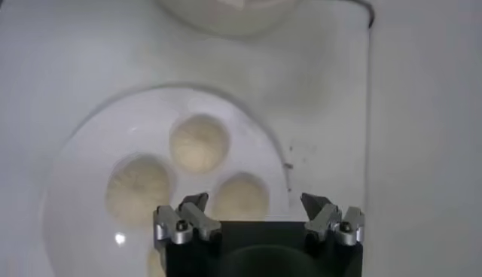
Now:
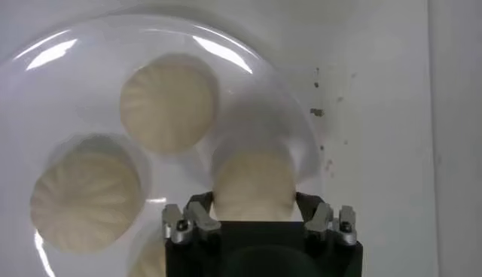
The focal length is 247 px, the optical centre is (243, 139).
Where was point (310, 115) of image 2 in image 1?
[284, 168]
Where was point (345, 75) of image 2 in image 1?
[311, 145]
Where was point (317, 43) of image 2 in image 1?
[296, 122]
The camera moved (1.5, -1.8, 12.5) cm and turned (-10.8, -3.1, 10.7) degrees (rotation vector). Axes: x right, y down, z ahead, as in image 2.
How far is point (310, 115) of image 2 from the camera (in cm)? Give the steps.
In image 1: (284, 168)
Lens distortion: small
Corrected for the turn = (284, 168) rotated by (10.8, 3.1, -10.7) degrees = (298, 112)
Shift in x = 298 − 310 = -12 px
Pixels from centre = 298 − 243 = 55 px
Depth = (focal length × move right − pixels from centre × move ahead) / shift = (247 × 1.5 − 55 × 12.5) / (-12) = (370.5 − 687.5) / (-12) = -317 / (-12) = 26.4 cm
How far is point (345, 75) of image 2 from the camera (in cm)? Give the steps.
In image 1: (311, 145)
Lens distortion: small
Corrected for the turn = (311, 145) rotated by (10.8, 3.1, -10.7) degrees = (322, 83)
Shift in x = 322 − 345 = -23 px
Pixels from centre = 322 − 243 = 79 px
Depth = (focal length × move right − pixels from centre × move ahead) / shift = (247 × 1.5 − 79 × 12.5) / (-23) = (370.5 − 987.5) / (-23) = -617 / (-23) = 26.8 cm
